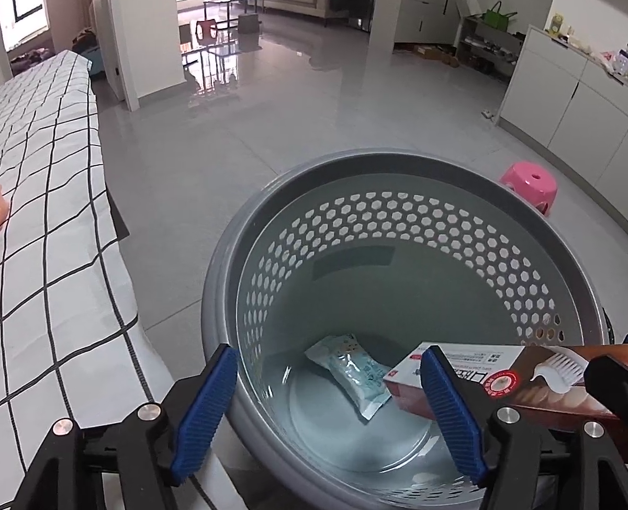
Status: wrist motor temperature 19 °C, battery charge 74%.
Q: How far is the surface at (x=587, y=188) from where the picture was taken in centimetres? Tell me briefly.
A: I'd say 149.4 centimeters.
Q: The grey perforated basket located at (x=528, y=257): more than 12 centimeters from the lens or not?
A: yes
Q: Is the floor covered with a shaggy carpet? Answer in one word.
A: No
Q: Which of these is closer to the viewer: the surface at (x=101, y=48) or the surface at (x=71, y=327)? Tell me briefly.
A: I'd say the surface at (x=71, y=327).
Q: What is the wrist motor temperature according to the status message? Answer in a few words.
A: 19 °C
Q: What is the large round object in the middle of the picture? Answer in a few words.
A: A grey plastic basket
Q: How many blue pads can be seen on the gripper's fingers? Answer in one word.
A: Two
